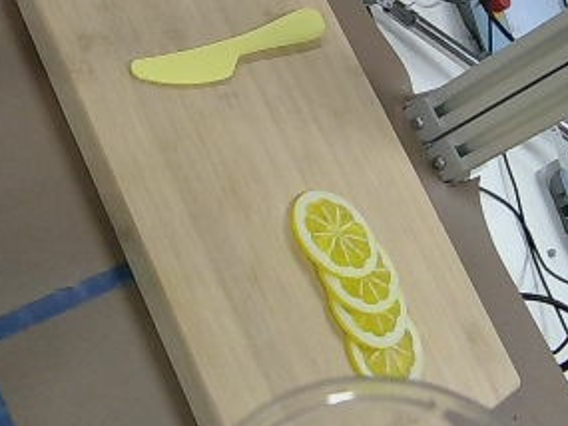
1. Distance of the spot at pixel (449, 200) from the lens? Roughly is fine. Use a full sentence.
The camera is separated from the spot at pixel (449, 200) by 65 cm.
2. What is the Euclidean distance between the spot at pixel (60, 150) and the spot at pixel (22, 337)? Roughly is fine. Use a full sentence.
The actual distance between the spot at pixel (60, 150) and the spot at pixel (22, 337) is close to 10 cm.
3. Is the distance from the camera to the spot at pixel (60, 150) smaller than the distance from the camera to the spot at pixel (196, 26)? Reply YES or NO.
YES
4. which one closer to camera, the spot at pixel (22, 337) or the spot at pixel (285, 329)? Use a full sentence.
Weighing the spot at pixel (22, 337) against the spot at pixel (285, 329) for camera distance, the nearer is the spot at pixel (22, 337).
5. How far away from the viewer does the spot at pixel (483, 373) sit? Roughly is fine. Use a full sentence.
The estimated depth of the spot at pixel (483, 373) from the camera is 59 cm.
